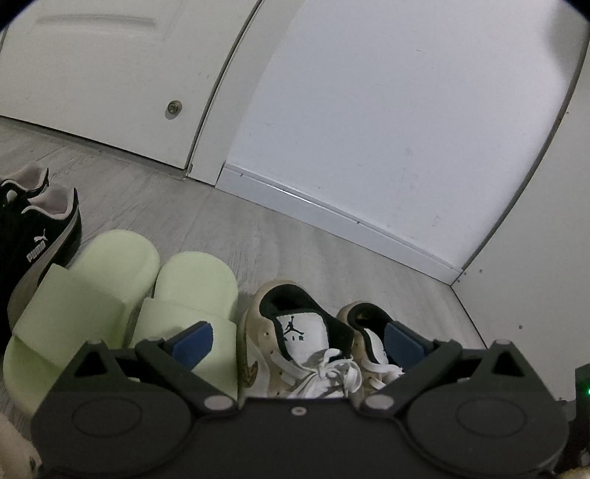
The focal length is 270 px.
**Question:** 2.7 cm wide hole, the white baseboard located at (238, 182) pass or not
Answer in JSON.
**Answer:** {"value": false}

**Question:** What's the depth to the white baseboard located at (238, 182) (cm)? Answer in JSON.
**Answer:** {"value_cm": 53.4}

